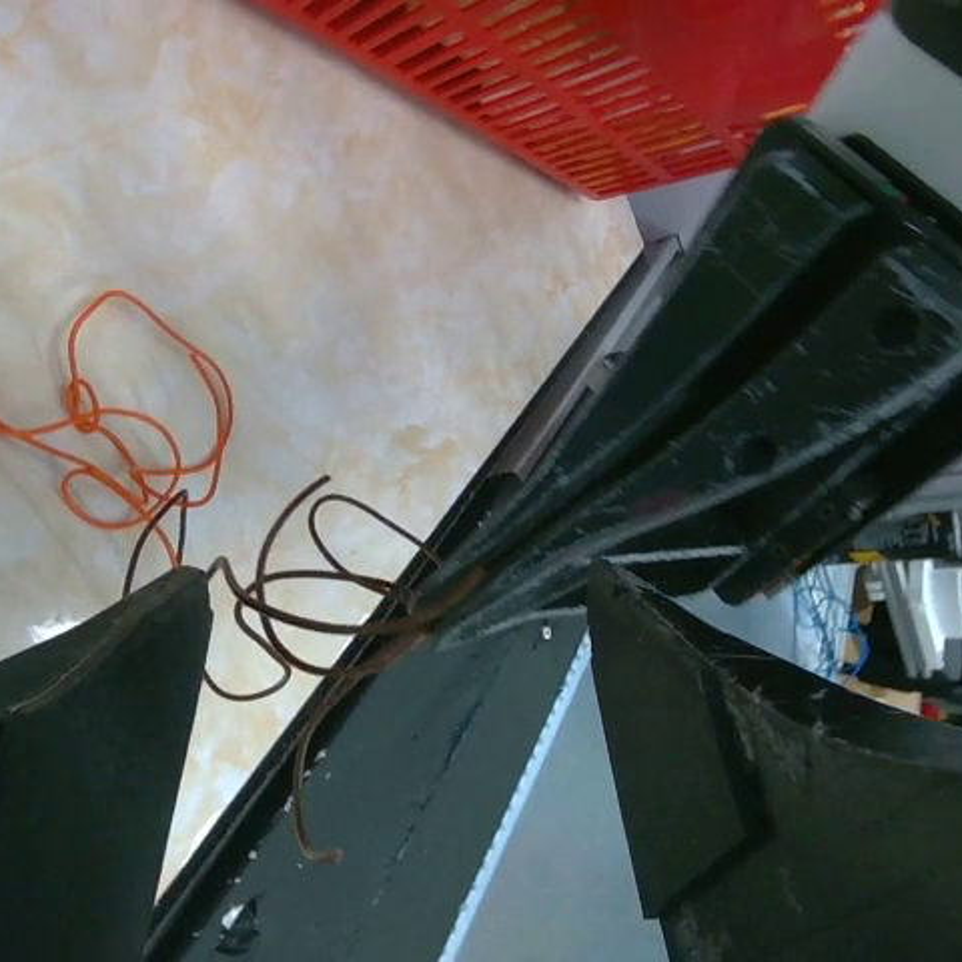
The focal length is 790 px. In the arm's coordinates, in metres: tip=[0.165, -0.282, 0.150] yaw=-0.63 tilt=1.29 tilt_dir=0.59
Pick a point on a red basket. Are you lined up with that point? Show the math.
Red basket: at (616, 95)
Where the gripper would land, going straight down: (54, 619)
Offset right in the picture ~ 0.226 m
Offset up in the picture ~ 0.280 m
Picture right, in the arm's axes = (cos(yaw), sin(yaw)) = (cos(-0.63), sin(-0.63)) = (0.808, -0.589)
Picture up, in the arm's axes = (-sin(yaw), cos(yaw)) = (0.589, 0.808)
Move = offset right * picture right + offset up * picture up = 0.226 * (0.808, -0.589) + 0.280 * (0.589, 0.808) = (0.348, 0.093) m
New position = tip + move = (0.165, -0.282) + (0.348, 0.093) = (0.513, -0.189) m
Length of the move = sqrt(0.348**2 + 0.093**2) = 0.360 m
Lined up (within 0.02 m)? 0.360 >= 0.02, so no
